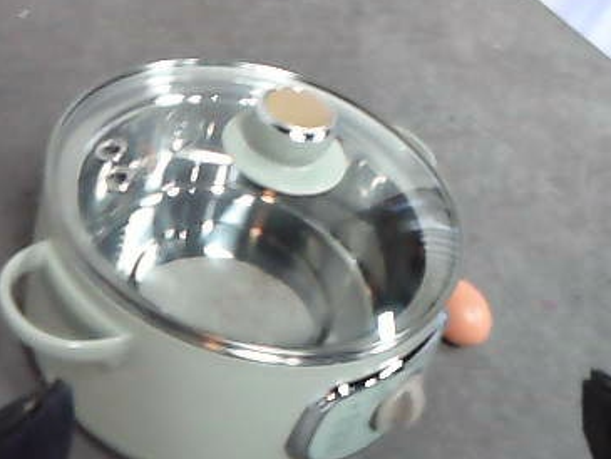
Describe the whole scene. A pale green electric cooking pot with a clear glass lid stands on a grey surface, and its shiny metal interior looks empty. A brownish-orange egg lies beside it on the right. Dark gripper tips show at the lower left and right edges of the view.
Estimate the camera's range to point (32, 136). 60.9cm
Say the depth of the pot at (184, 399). 36.8cm
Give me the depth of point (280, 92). 40.9cm
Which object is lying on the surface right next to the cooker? An egg
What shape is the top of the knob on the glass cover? Round
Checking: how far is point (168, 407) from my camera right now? 37.5cm
